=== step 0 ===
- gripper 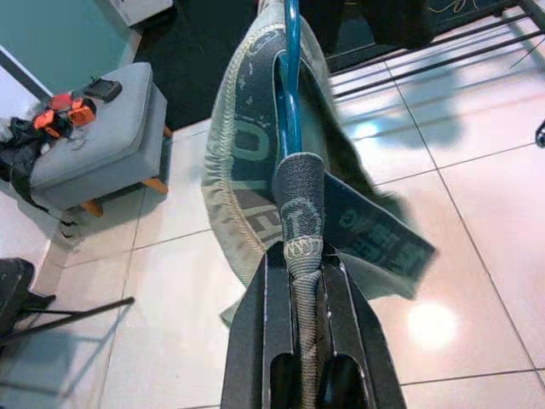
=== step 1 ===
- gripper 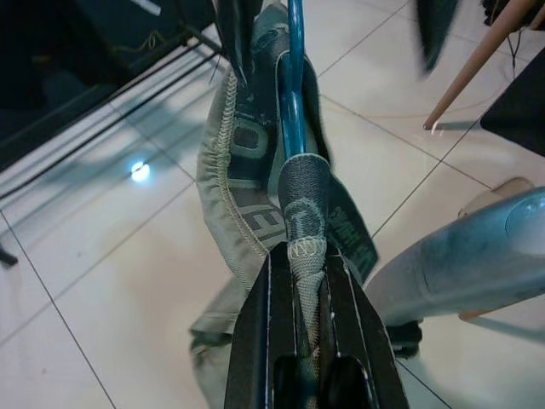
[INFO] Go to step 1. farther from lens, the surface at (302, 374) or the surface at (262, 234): the surface at (262, 234)
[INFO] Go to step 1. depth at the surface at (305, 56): 14.3 cm
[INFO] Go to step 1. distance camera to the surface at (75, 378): 83.0 cm
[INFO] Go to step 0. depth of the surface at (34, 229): 121.6 cm
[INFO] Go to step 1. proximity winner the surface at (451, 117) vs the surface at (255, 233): the surface at (255, 233)
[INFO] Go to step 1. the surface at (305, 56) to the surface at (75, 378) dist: 97.4 cm
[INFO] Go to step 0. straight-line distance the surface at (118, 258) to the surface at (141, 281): 16.0 cm
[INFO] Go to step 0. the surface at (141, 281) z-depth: 112.2 cm
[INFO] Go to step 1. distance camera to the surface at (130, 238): 100.2 cm
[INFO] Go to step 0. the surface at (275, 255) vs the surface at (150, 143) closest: the surface at (275, 255)
